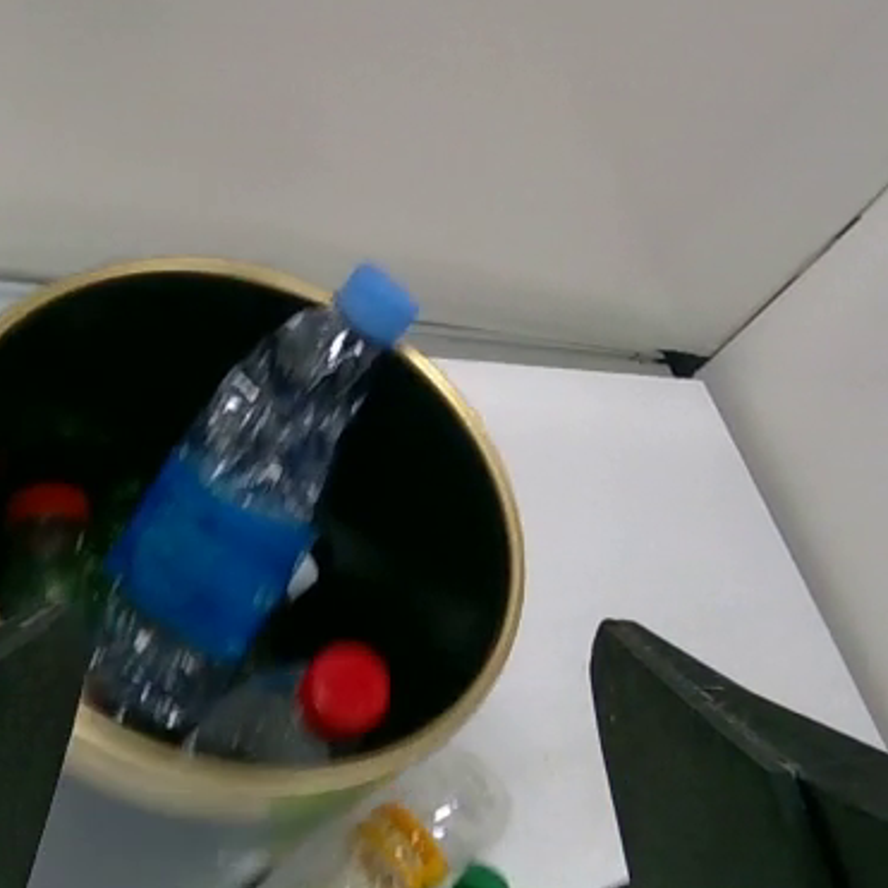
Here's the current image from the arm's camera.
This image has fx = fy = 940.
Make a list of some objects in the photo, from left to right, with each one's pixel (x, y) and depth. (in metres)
- clear plastic bottle: [219, 537]; 0.390 m
- clear plastic bottle: [297, 716]; 0.347 m

